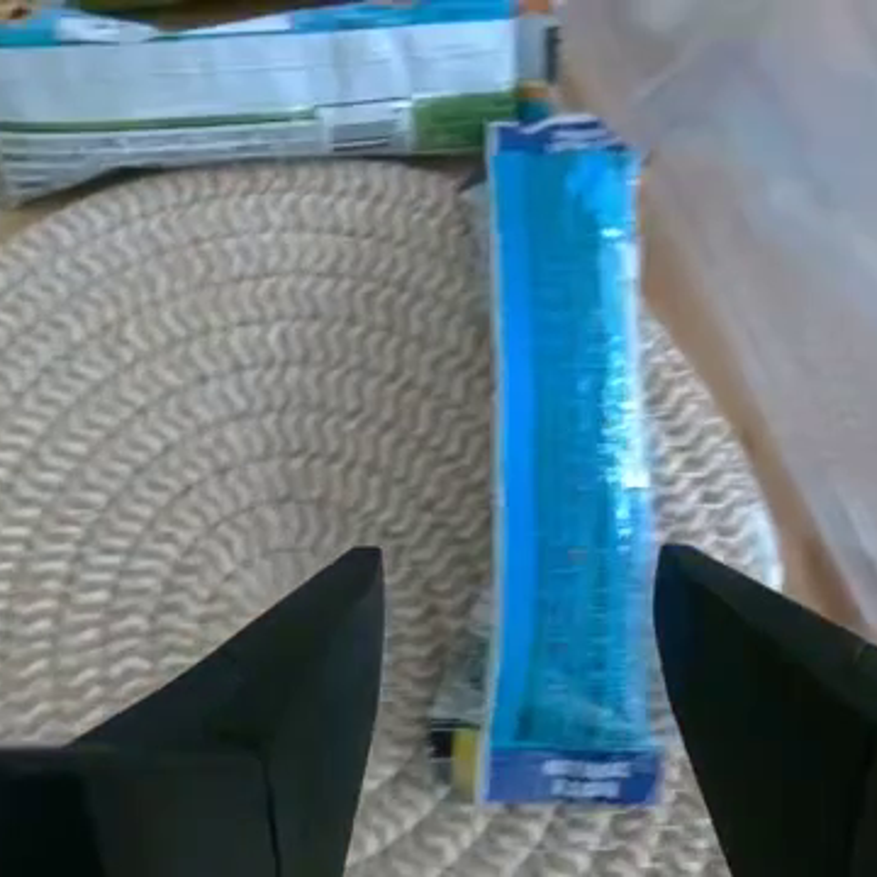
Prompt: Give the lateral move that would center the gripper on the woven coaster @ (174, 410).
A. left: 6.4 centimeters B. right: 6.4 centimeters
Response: A

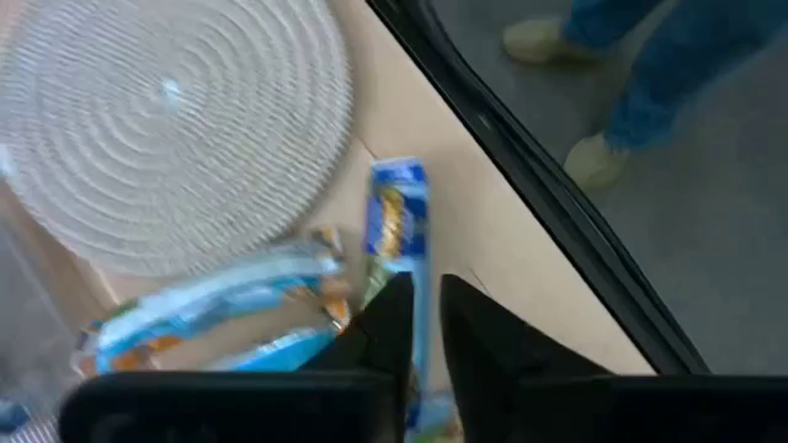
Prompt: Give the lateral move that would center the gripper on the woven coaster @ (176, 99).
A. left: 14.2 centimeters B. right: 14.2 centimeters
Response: A

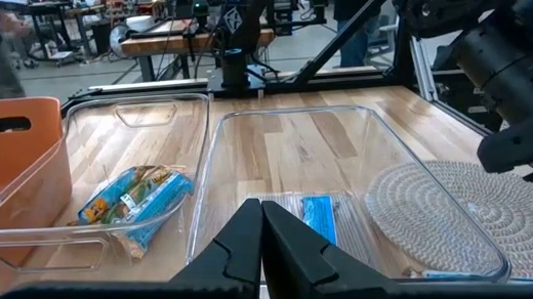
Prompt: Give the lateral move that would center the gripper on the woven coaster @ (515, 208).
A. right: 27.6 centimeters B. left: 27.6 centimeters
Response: A

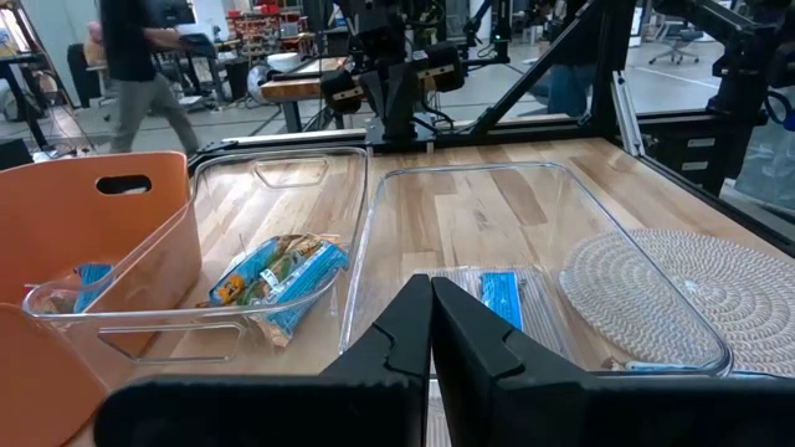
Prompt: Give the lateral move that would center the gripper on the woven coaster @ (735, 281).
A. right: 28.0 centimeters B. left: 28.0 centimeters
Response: A

